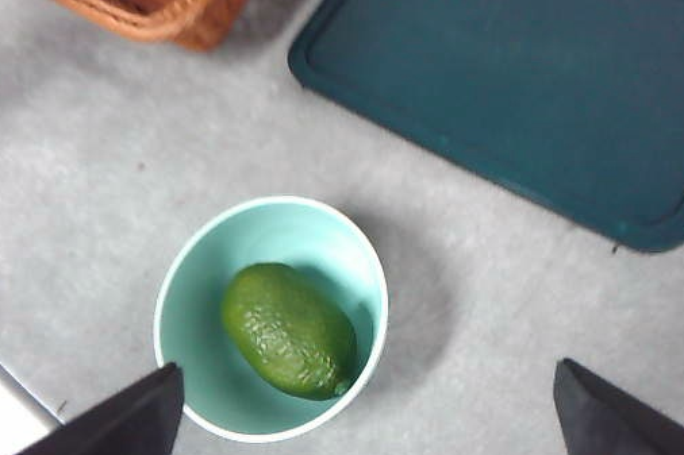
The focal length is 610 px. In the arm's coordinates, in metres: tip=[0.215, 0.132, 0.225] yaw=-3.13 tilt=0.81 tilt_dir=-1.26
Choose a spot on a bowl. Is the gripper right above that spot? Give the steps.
Bowl: pixel (198, 269)
Where the gripper would land: (485, 444)
Error right in the picture ~ -0.141 m
Error up in the picture ~ 0.087 m
Picture right, in the arm's axes = (cos(yaw), sin(yaw)) = (cos(-3.13), sin(-3.13)) = (-1.000, -0.012)
Picture up, in the arm's axes = (-sin(yaw), cos(yaw)) = (0.012, -1.000)
Move = error right * picture right + error up * picture up = -0.141 * (-1.000, -0.012) + 0.087 * (0.012, -1.000) = (0.142, -0.085) m
New position = tip + move = (0.215, 0.132) + (0.142, -0.085) = (0.357, 0.047) m
Length of the move = sqrt(0.142**2 + (-0.085)**2) = 0.165 m
Lined up (within 0.02 m)? 0.165 >= 0.02, so no
